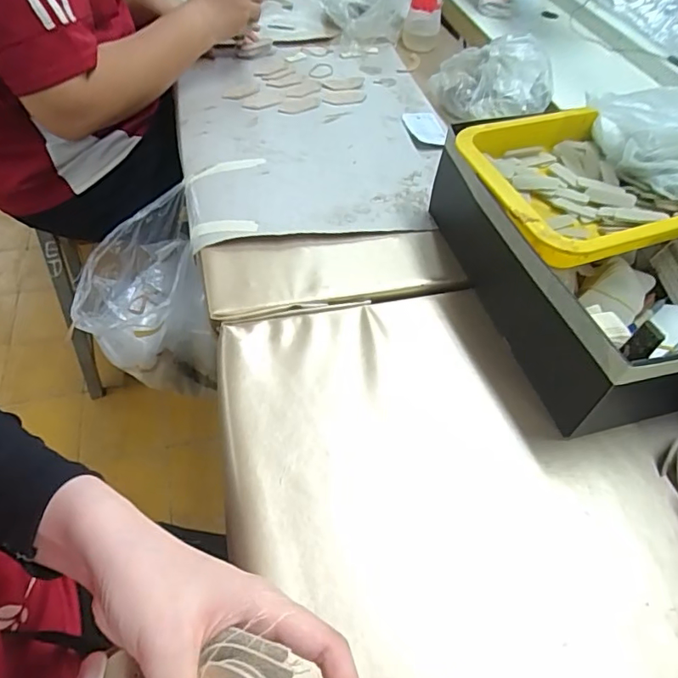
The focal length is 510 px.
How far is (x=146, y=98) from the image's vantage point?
27.49 inches

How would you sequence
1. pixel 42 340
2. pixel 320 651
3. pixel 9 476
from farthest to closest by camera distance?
pixel 42 340
pixel 9 476
pixel 320 651

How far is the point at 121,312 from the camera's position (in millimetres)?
671

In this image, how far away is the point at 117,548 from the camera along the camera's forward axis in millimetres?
243

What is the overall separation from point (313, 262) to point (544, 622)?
1.272 feet

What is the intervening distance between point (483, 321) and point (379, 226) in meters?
0.17

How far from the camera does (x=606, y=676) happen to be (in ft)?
1.11

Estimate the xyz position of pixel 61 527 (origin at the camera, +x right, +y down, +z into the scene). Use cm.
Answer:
(-14.1, 9.6, 26.0)

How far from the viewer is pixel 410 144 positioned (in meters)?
0.71

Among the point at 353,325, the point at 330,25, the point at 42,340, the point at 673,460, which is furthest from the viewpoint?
the point at 42,340

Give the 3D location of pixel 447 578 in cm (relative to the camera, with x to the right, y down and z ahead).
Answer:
(8.0, 17.7, 37.8)

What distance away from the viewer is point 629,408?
17.76 inches

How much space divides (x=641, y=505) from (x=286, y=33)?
2.904 ft

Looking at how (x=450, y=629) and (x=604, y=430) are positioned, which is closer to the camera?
(x=450, y=629)

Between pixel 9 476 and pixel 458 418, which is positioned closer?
pixel 9 476

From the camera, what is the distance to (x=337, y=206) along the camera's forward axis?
0.61 m

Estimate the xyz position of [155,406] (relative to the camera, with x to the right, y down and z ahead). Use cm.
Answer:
(-46.4, 17.1, 129.8)

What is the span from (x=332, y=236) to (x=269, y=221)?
74 mm

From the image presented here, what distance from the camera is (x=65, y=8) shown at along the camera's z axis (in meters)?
0.61

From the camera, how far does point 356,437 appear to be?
17.52 inches

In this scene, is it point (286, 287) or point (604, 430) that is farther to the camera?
point (286, 287)

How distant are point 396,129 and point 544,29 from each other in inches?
16.28

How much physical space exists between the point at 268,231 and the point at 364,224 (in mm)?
111
